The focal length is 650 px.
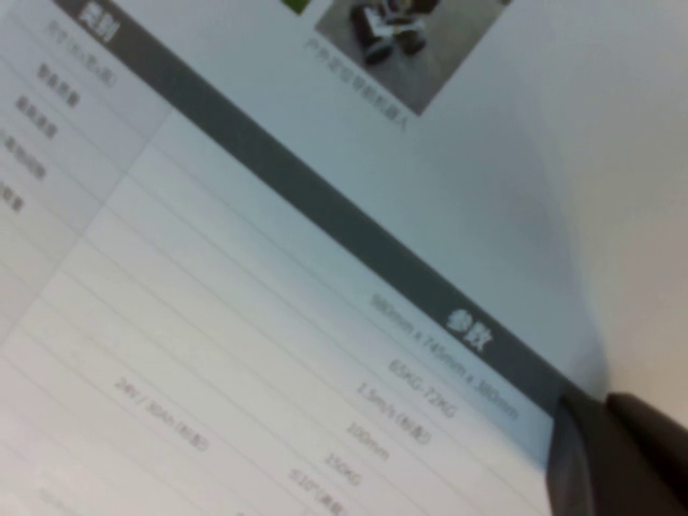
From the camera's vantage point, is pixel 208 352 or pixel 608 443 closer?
pixel 608 443

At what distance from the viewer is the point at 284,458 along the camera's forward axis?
0.439ft

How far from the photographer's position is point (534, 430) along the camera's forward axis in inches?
5.08

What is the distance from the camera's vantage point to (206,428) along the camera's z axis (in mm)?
133

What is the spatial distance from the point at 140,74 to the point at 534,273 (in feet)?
0.281

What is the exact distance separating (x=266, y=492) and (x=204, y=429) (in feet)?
0.059

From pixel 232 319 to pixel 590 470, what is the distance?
0.071 m

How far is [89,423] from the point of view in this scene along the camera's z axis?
13.7cm

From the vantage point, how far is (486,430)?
131 mm

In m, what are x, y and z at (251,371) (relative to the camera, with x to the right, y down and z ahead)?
(-0.018, 0.020, 0.131)

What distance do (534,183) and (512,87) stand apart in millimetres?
19

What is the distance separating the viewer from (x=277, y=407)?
0.433 ft

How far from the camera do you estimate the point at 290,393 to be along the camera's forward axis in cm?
13.1

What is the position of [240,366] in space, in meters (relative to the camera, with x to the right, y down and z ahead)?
(-0.021, 0.019, 0.132)

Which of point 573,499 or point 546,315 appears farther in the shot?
point 546,315

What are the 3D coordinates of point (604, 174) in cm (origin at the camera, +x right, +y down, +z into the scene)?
(5.0, -1.8, 12.4)

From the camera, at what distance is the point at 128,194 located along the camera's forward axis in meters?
0.131

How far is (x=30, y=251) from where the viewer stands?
0.135 meters

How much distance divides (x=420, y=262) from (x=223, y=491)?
62 millimetres

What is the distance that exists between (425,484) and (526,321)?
0.039m

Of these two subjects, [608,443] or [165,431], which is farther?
[165,431]
